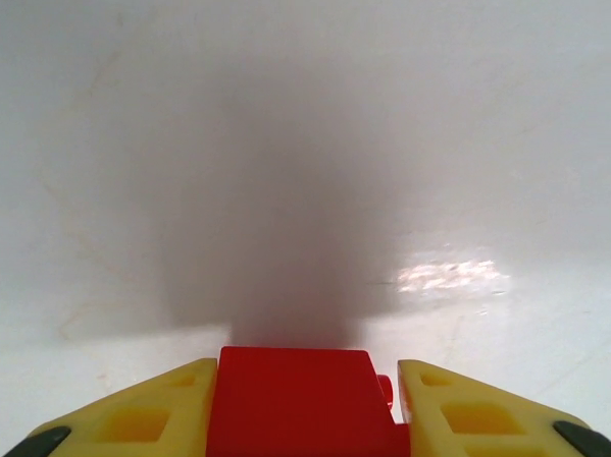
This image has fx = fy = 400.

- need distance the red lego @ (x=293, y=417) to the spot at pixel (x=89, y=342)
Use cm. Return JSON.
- {"estimate_cm": 6.4}
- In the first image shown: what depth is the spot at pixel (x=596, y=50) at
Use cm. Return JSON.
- {"estimate_cm": 9.4}
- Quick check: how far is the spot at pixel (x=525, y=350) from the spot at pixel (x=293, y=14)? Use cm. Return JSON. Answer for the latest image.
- {"estimate_cm": 11.3}
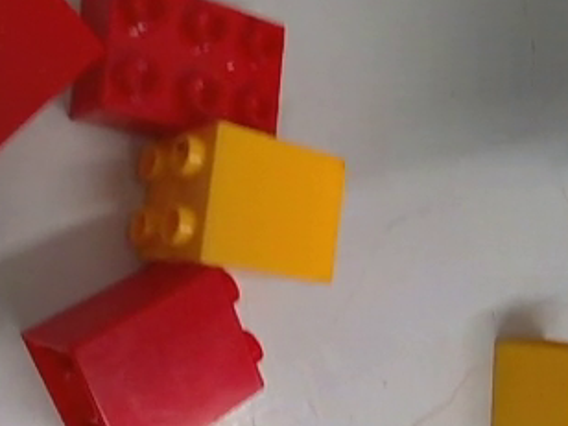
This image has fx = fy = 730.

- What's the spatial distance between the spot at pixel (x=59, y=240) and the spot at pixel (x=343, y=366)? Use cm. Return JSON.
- {"estimate_cm": 9.8}
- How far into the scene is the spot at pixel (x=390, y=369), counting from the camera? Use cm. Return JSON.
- {"estimate_cm": 23.4}
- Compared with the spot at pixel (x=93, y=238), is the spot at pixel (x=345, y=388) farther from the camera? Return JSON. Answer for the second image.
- {"estimate": true}
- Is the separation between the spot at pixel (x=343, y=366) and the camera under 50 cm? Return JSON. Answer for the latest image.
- {"estimate": true}
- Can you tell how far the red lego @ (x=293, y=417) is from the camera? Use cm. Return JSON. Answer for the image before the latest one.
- {"estimate_cm": 8.3}
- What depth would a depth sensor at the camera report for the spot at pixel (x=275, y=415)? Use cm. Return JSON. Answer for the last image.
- {"estimate_cm": 20.6}
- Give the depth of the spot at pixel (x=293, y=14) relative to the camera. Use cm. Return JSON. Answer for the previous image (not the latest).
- {"estimate_cm": 8.8}
